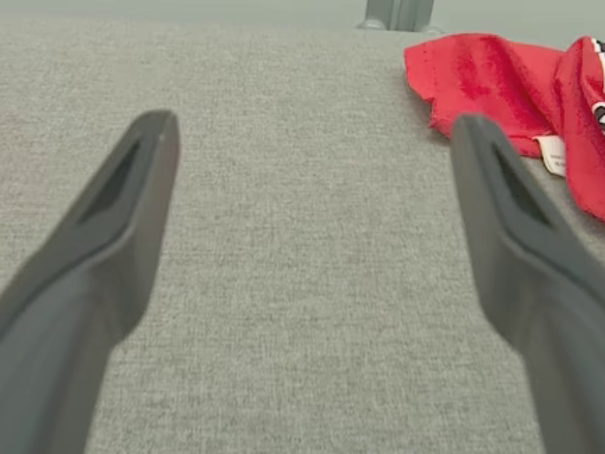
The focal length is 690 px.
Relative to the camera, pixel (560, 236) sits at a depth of 3.2 in.
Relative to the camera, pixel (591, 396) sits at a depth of 2.6 in.
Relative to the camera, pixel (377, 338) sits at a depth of 10.1 in.
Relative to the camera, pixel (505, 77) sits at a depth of 14.4 in.
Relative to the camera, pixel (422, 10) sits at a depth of 30.4 in.
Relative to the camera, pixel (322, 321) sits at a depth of 10.2 in.
